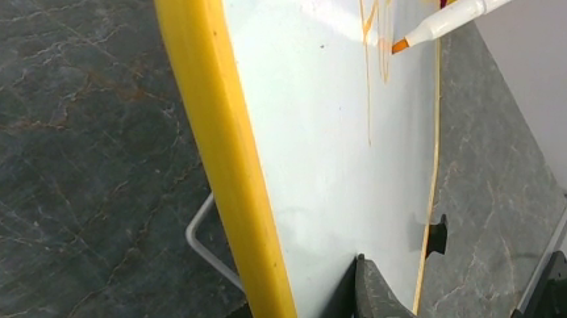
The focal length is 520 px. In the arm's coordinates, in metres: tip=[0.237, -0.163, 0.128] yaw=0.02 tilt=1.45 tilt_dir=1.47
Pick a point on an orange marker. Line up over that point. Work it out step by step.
Orange marker: at (475, 3)
Going straight down, the gripper lands at: (318, 273)
Offset right in the picture ≈ 0.029 m
Offset up in the picture ≈ 0.094 m
Picture right, in the arm's axes = (cos(yaw), sin(yaw)) = (cos(0.02), sin(0.02)) = (1.000, 0.020)
Picture up, in the arm's axes = (-sin(yaw), cos(yaw)) = (-0.020, 1.000)
Move = offset right × picture right + offset up × picture up = 0.029 × (1.000, 0.020) + 0.094 × (-0.020, 1.000) = (0.027, 0.095) m
Goal = tip + move = (0.237, -0.163) + (0.027, 0.095) = (0.264, -0.068) m
Length of the move = √(0.027² + 0.095²) = 0.099 m
Lined up before moving (within 0.02 m)? 0.099 ≥ 0.02, so no
